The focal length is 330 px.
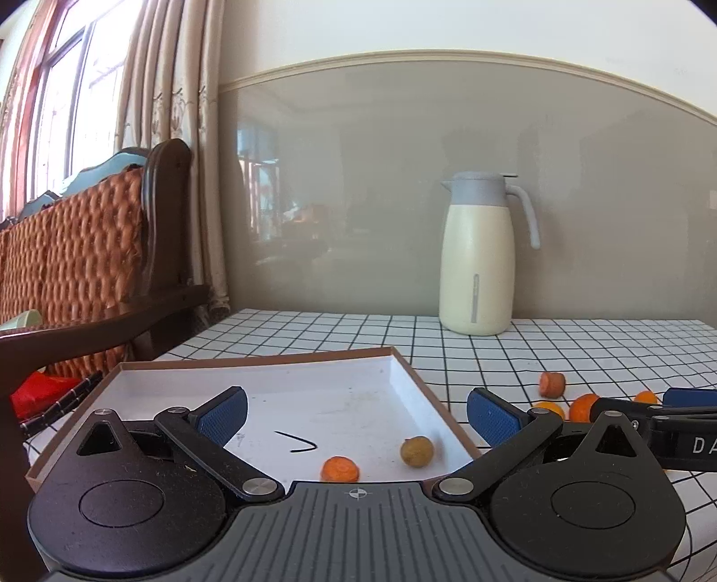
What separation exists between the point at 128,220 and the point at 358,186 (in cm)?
48.9

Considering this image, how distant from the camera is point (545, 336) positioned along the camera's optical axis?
0.512 metres

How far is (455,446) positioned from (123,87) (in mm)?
1065

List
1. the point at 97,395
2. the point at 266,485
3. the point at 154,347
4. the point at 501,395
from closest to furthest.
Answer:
the point at 266,485 < the point at 97,395 < the point at 501,395 < the point at 154,347

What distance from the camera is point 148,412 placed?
0.994 feet

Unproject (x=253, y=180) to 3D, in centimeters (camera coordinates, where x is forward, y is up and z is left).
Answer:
(68.4, 28.9, 23.3)

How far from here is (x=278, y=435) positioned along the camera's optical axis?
0.288 meters

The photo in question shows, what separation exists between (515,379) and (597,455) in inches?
13.97

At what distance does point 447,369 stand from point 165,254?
0.577 m

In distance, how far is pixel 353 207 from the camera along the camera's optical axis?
0.658 metres

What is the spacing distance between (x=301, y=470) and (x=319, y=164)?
593mm

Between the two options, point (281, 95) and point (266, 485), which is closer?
point (266, 485)

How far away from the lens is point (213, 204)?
2.231 ft

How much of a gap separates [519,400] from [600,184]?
530 mm

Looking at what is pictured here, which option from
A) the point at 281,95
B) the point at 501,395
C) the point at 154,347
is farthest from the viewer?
the point at 281,95

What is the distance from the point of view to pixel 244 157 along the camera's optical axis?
67.5 cm

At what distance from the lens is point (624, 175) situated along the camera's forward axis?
512 mm

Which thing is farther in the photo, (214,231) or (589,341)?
(214,231)

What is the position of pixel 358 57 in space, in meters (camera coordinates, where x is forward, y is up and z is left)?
(0.568, 0.537, 0.001)

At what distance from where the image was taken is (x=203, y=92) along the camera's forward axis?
0.595m

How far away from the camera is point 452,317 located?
1.796 ft

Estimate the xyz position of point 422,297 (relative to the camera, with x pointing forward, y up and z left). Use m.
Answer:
(0.672, 0.023, -0.129)
